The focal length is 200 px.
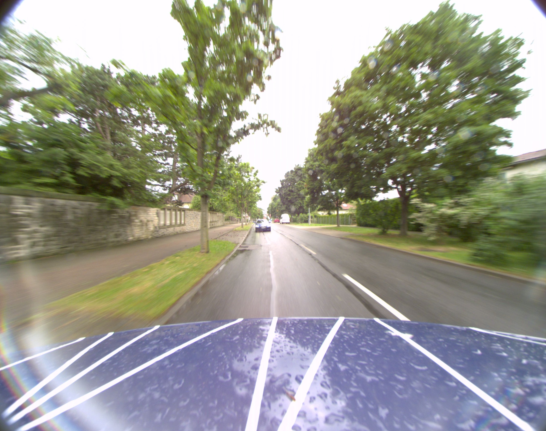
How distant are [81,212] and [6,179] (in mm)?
2086

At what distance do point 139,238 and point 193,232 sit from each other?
8600mm

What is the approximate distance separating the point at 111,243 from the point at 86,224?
152 centimetres

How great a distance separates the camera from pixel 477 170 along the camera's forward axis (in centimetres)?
784

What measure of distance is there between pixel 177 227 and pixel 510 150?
20.4 metres

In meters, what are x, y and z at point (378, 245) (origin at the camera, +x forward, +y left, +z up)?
(9.75, -5.28, -1.51)

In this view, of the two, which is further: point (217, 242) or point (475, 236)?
point (217, 242)

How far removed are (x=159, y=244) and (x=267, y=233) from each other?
11409 millimetres

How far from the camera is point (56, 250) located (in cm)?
666

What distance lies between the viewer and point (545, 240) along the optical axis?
4.54 meters

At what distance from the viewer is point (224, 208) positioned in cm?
4200

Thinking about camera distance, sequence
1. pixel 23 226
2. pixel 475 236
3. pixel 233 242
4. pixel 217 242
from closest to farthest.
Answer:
pixel 23 226
pixel 475 236
pixel 217 242
pixel 233 242

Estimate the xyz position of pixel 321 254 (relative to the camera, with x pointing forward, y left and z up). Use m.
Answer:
(8.51, -2.10, -1.71)

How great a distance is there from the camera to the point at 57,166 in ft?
24.7

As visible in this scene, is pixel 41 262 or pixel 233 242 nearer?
pixel 41 262

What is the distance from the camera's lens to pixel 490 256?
476 cm

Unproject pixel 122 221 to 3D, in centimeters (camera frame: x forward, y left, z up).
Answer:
(969, 733, -30)

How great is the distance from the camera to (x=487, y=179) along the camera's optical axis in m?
8.22

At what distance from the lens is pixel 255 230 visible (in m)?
27.2

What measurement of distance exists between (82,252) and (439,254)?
13556 millimetres

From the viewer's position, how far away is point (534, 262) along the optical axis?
517 centimetres

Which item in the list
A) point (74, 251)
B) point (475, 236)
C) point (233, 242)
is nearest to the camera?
point (74, 251)

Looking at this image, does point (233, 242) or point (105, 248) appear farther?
point (233, 242)
